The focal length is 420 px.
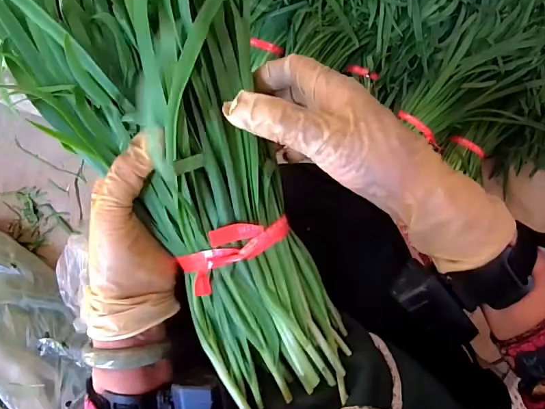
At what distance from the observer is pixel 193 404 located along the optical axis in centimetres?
26.4

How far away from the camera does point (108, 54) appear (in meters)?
0.232

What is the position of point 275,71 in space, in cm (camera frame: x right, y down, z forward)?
(0.2, -9.0, 27.2)

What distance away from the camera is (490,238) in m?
0.216

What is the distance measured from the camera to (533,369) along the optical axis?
233 mm

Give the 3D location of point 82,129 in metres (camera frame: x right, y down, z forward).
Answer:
(-0.116, -0.049, 0.240)

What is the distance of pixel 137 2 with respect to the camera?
22.1 cm

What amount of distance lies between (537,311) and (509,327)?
25 millimetres

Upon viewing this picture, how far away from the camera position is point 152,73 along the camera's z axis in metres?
0.233

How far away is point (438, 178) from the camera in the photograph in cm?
21.7

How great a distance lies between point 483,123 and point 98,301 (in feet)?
2.079

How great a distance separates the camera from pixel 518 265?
0.718 ft

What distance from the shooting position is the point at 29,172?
2.843 feet

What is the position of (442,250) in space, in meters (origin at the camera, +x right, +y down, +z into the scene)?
(0.102, 0.025, 0.237)
